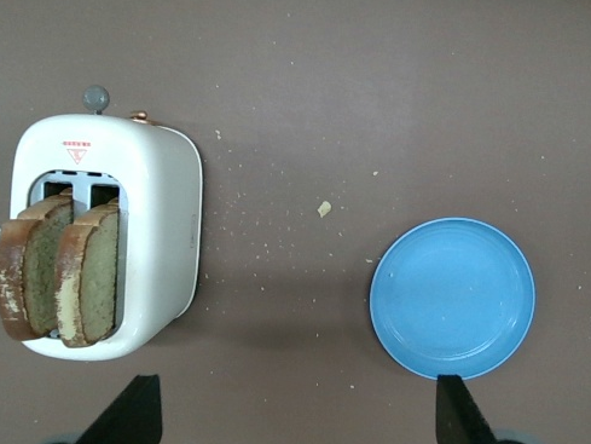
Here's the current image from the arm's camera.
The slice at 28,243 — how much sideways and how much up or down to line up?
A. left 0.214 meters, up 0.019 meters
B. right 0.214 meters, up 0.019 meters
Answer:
A.
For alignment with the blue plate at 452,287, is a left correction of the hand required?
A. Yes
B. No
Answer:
B.
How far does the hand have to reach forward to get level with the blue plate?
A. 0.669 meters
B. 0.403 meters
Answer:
B.
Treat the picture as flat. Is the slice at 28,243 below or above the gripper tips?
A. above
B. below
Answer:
A.
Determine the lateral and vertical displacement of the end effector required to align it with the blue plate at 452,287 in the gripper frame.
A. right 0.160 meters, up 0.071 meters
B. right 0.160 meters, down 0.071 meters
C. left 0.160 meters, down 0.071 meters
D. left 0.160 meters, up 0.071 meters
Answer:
B.
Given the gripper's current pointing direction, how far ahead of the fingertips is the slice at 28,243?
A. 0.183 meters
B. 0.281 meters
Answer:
A.
